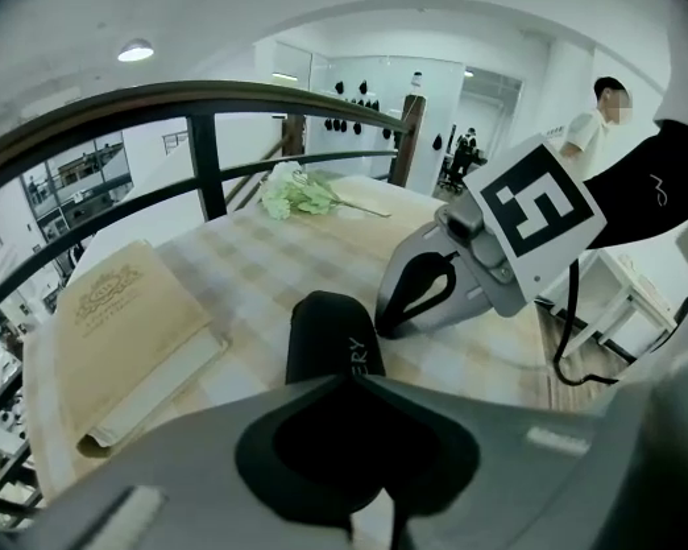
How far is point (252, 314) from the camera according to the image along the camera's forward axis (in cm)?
20.2

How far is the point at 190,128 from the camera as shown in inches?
12.87

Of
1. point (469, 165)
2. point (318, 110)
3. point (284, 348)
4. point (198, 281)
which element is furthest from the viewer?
point (469, 165)

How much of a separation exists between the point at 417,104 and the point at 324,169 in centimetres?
270.5

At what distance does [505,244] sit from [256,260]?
0.28 metres

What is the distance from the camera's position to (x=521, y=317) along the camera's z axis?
236 mm

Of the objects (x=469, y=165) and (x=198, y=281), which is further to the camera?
(x=469, y=165)

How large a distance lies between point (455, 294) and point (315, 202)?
1.087 ft

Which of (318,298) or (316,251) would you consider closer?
(318,298)

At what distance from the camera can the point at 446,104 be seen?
2315mm

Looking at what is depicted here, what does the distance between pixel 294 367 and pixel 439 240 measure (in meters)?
0.15

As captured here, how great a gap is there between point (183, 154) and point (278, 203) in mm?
1800

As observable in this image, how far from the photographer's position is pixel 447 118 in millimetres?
2428

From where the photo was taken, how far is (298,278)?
25.3 centimetres

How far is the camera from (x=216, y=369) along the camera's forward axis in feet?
0.49

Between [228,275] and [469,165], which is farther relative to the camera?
[469,165]

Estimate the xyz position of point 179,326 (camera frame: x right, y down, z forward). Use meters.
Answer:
(-0.130, 0.040, 0.129)

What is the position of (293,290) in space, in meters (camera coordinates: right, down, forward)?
(-0.061, 0.019, 0.235)

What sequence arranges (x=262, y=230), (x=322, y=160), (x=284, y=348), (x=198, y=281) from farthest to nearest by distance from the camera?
(x=322, y=160), (x=262, y=230), (x=198, y=281), (x=284, y=348)

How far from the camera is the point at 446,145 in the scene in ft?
8.88

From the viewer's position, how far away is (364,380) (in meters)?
0.10

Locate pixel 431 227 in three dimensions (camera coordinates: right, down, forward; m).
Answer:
(0.077, -0.042, 0.164)

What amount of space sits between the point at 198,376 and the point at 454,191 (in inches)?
197.27
